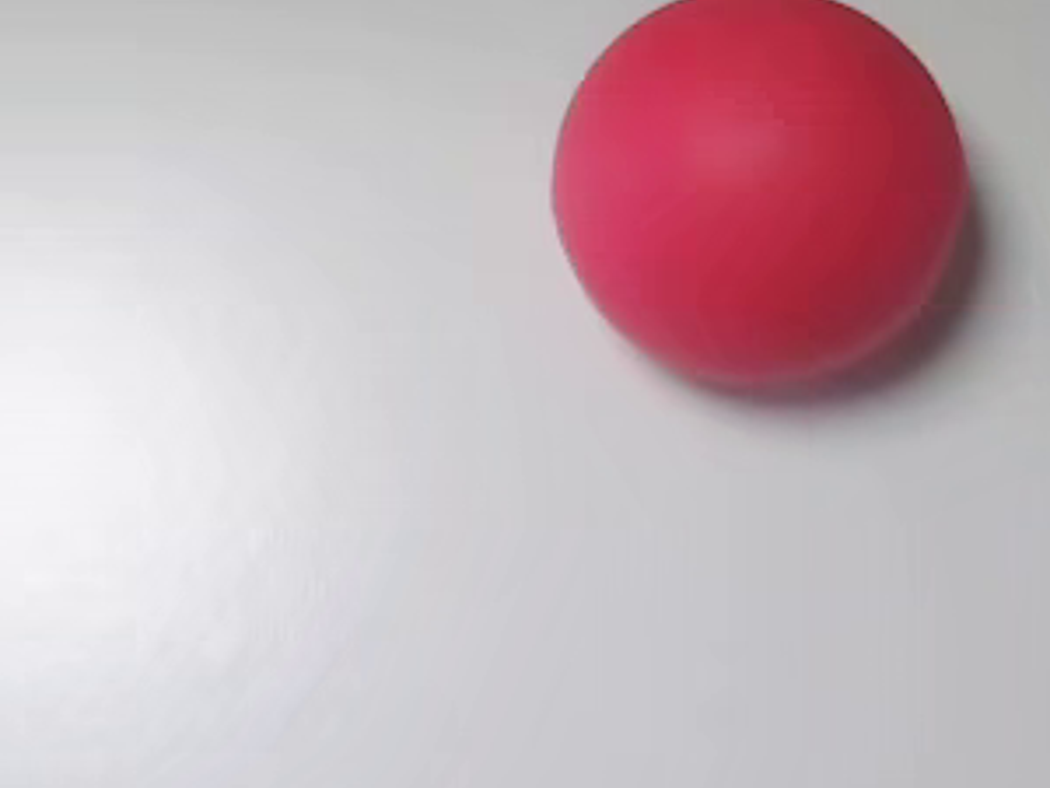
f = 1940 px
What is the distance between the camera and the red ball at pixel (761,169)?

The red ball at pixel (761,169) has a depth from the camera of 24.7 cm.

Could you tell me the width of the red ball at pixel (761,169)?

The real-world width of the red ball at pixel (761,169) is close to 5.8 cm.

